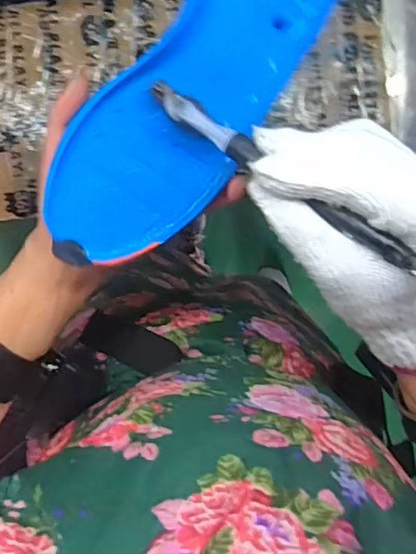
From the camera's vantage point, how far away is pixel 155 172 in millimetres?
330

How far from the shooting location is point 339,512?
22.1cm

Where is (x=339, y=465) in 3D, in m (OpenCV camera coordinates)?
(0.058, 0.083, 0.250)

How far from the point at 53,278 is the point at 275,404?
0.171 meters

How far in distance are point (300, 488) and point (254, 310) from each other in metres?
0.268

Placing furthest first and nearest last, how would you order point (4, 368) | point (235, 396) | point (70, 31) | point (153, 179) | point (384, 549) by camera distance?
point (70, 31) → point (4, 368) → point (153, 179) → point (235, 396) → point (384, 549)

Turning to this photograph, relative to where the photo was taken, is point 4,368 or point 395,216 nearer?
point 395,216

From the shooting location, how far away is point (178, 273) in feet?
2.404

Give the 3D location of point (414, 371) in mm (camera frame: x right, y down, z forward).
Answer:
(118, 54, 322)

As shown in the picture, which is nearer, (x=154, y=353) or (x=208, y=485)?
(x=208, y=485)

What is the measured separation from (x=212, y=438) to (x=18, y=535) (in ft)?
0.295

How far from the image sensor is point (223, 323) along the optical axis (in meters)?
0.439

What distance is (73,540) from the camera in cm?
21.3

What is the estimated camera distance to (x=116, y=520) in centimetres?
21.9

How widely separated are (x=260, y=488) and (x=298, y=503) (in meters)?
0.015

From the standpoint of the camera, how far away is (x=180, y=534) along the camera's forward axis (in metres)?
0.215

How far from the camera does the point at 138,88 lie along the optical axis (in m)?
0.309

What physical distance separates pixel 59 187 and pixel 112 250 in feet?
0.166

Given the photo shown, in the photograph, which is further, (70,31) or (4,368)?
(70,31)

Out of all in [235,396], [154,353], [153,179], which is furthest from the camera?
[154,353]

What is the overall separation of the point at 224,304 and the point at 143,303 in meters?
0.088

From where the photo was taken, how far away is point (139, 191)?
13.10 inches

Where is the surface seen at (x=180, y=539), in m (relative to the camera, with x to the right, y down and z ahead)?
(-0.011, 0.100, 0.214)
